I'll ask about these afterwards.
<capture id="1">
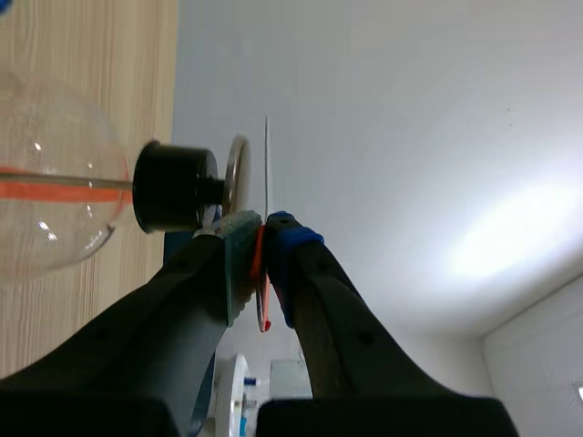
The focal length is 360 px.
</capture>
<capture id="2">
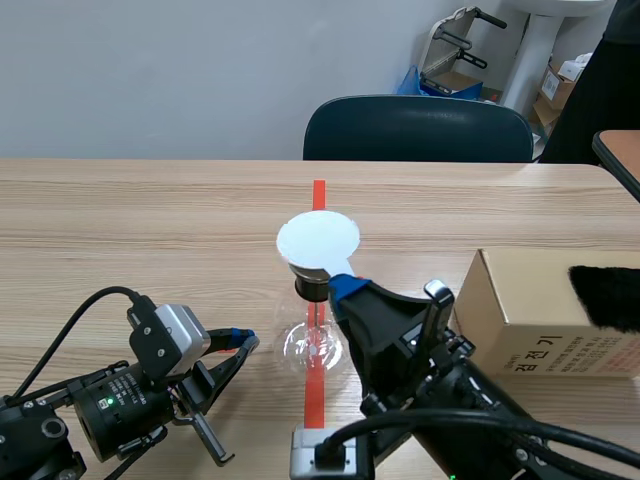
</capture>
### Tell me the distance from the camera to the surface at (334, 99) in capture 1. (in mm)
1055 mm

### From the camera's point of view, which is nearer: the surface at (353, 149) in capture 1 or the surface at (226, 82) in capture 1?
the surface at (226, 82) in capture 1

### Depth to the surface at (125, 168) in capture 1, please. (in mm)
378 mm

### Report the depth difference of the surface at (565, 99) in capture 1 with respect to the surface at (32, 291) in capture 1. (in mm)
817 mm

